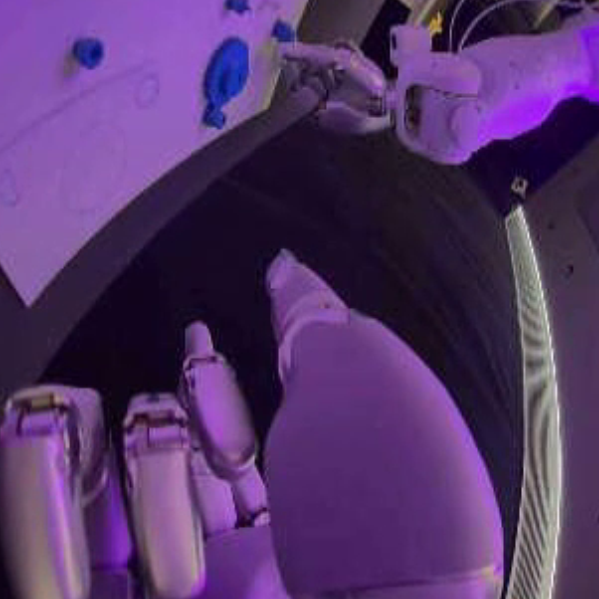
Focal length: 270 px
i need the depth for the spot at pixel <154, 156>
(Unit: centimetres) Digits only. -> 23.2
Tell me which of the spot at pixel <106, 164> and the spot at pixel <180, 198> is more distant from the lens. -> spot at pixel <180, 198>
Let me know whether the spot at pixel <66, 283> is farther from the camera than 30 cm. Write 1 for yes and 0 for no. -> 0
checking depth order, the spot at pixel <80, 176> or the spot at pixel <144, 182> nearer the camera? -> spot at pixel <80, 176>
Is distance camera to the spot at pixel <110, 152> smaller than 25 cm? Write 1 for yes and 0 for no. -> 1
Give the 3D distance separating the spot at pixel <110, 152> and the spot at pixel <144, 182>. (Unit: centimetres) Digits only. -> 6.5
